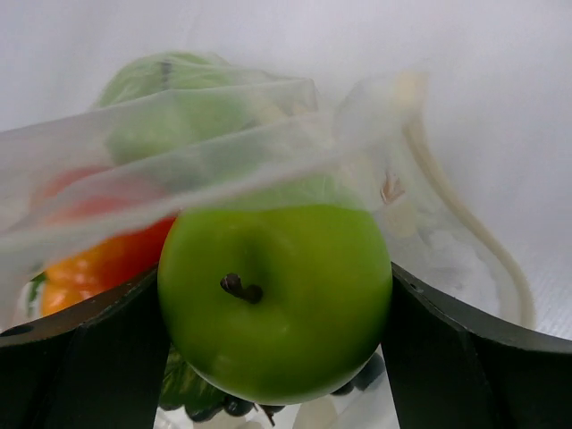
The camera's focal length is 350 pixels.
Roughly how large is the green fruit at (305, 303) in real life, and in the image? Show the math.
Actual span ≈ 6.9 cm
Opposite edges: (162, 307), (389, 302)
Span in pixels = √((389 − 162)² + (307 − 302)²) = 227 px
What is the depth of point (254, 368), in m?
0.093
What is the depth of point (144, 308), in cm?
10.5
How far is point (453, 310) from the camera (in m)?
0.091
